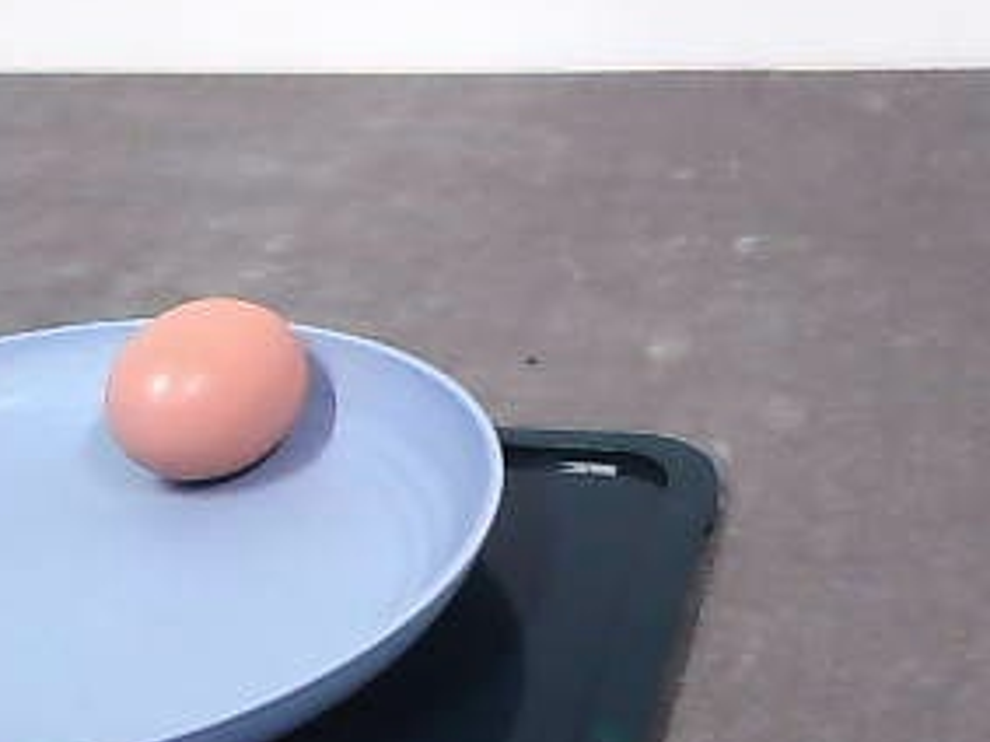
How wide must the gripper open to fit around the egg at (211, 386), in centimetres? 4.9 centimetres
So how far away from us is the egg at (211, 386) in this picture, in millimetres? 387 millimetres
